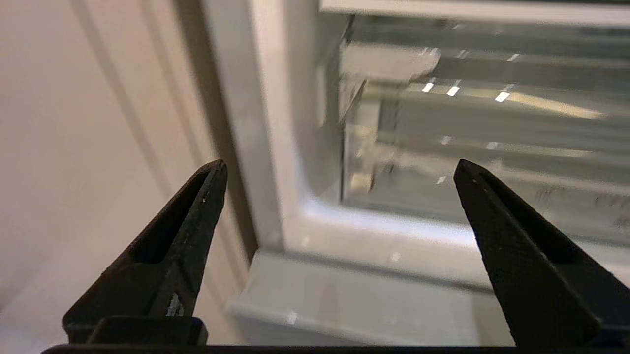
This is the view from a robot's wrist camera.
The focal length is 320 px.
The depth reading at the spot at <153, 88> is 218 millimeters.
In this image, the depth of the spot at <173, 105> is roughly 232 millimeters.
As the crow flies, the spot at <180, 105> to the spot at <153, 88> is 22 millimeters.
